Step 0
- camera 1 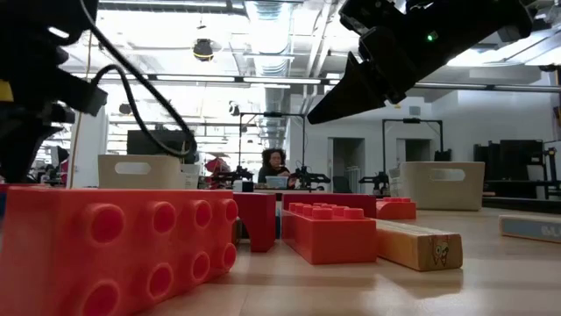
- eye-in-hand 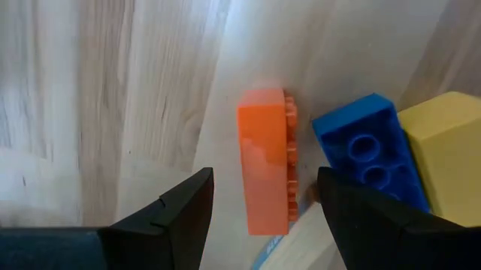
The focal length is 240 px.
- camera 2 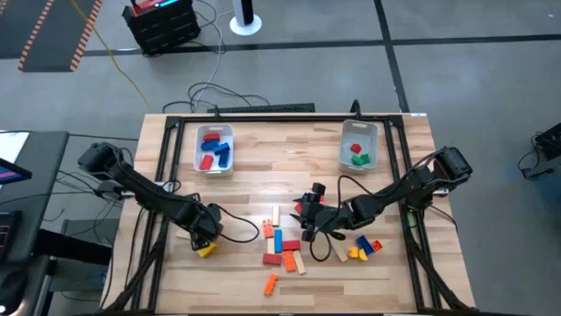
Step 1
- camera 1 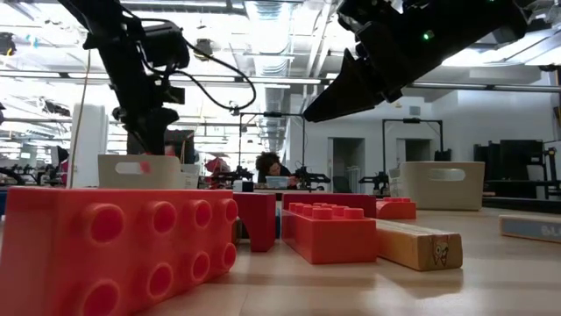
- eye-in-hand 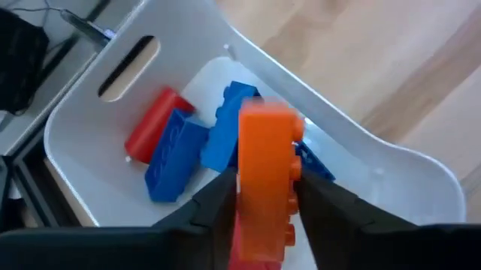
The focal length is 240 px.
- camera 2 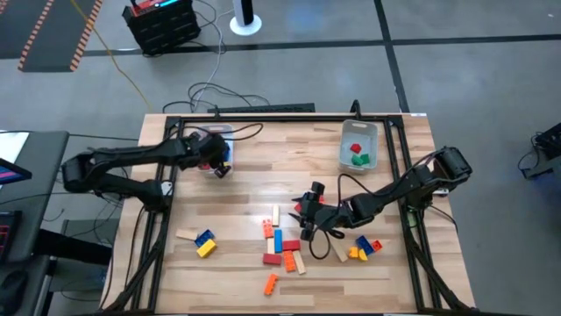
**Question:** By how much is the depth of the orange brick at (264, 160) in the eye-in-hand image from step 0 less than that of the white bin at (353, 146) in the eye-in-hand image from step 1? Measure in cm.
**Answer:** 7.4 cm

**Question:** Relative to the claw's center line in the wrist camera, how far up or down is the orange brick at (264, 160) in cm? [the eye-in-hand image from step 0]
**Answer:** up by 1.1 cm

